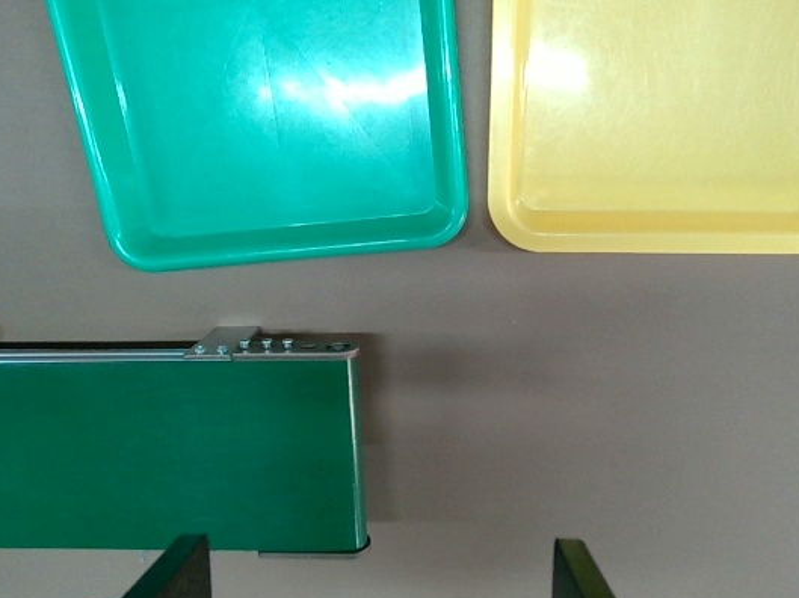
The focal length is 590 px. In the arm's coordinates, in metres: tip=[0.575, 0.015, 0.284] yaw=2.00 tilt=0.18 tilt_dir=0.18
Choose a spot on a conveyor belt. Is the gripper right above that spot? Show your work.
Conveyor belt: at (141, 453)
Spot straight below the gripper: (423, 311)
Error right in the picture ≈ -0.196 m
Error up in the picture ≈ -0.085 m
Picture right, in the arm's axes = (cos(yaw), sin(yaw)) = (cos(2.00), sin(2.00)) = (-0.416, 0.909)
Picture up, in the arm's axes = (-sin(yaw), cos(yaw)) = (-0.909, -0.416)
Move = error right × picture right + error up × picture up = -0.196 × (-0.416, 0.909) + (-0.085) × (-0.909, -0.416) = (0.159, -0.143) m
New position = tip + move = (0.575, 0.015) + (0.159, -0.143) = (0.734, -0.128) m
Length of the move = √(0.159² + (-0.143)²) = 0.214 m
Lined up (within 0.02 m)? 0.214 ≥ 0.02, so no
